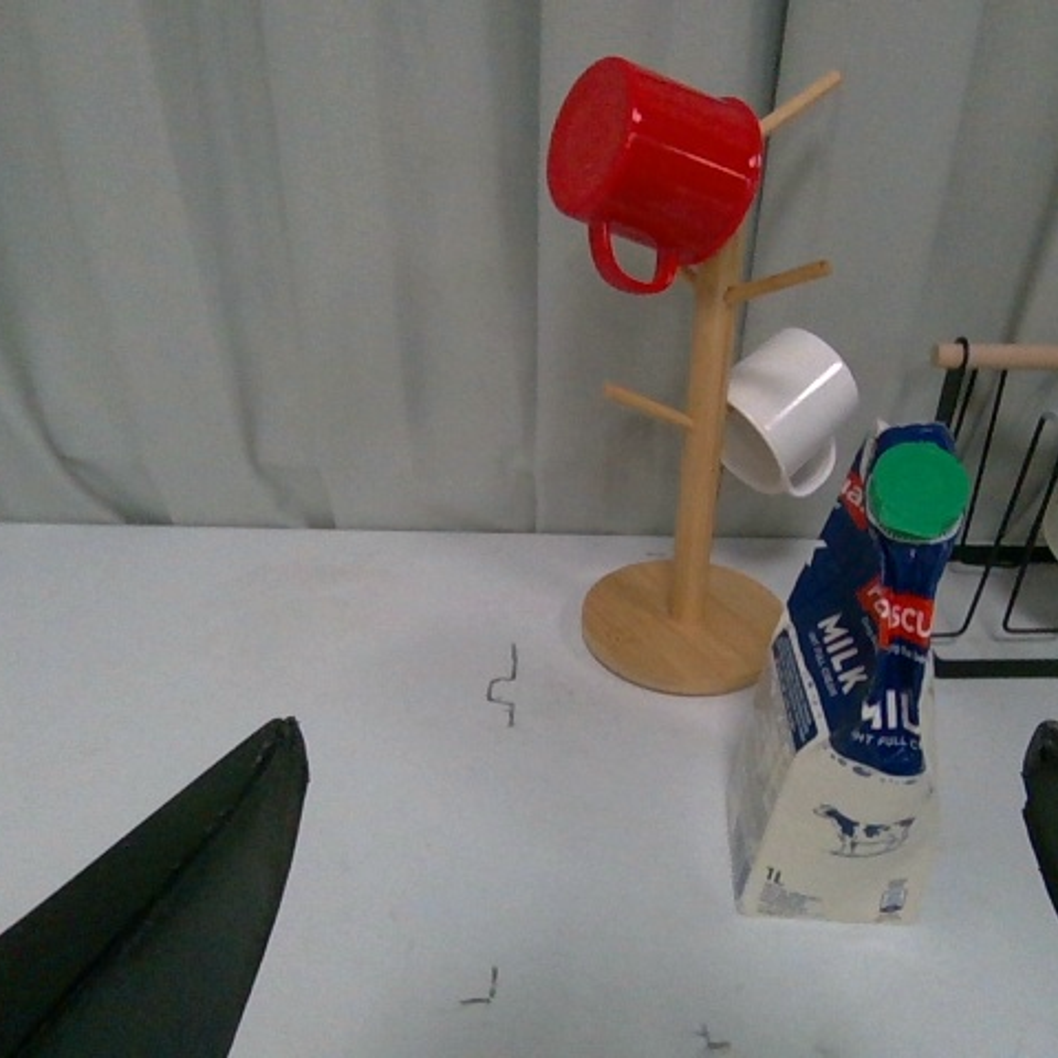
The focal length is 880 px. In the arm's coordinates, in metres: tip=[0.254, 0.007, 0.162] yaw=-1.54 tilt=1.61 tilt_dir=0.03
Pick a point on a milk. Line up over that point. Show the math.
Milk: at (851, 697)
Going straight down, the gripper lands: below the image
Offset right in the image ~ 0.095 m
Offset up in the image ~ 0.170 m
Image right, in the arm's axes = (cos(yaw), sin(yaw)) = (cos(-1.54), sin(-1.54)) = (0.031, -1.000)
Image up, in the arm's axes = (-sin(yaw), cos(yaw)) = (1.000, 0.031)
Move = offset right * image right + offset up * image up = 0.095 * (0.031, -1.000) + 0.170 * (1.000, 0.031) = (0.173, -0.090) m
New position = tip + move = (0.254, 0.007) + (0.173, -0.090) = (0.427, -0.083) m
Length of the move = sqrt(0.173**2 + (-0.090)**2) = 0.195 m
Lined up to begin with (within 0.02 m)? 0.195 >= 0.02, so no
